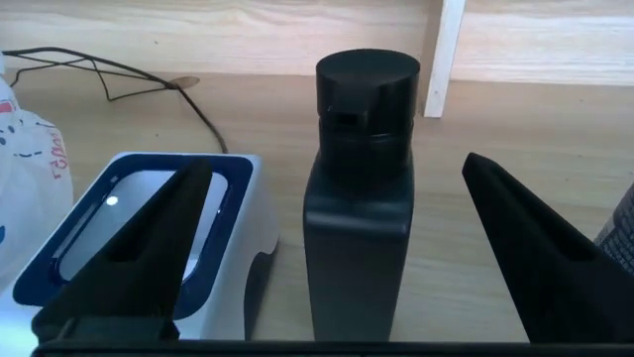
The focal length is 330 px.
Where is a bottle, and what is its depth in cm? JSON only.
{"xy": [359, 233], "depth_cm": 10.2}
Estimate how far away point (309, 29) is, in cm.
41.3
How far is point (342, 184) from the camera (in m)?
0.106
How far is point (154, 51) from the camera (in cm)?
47.6
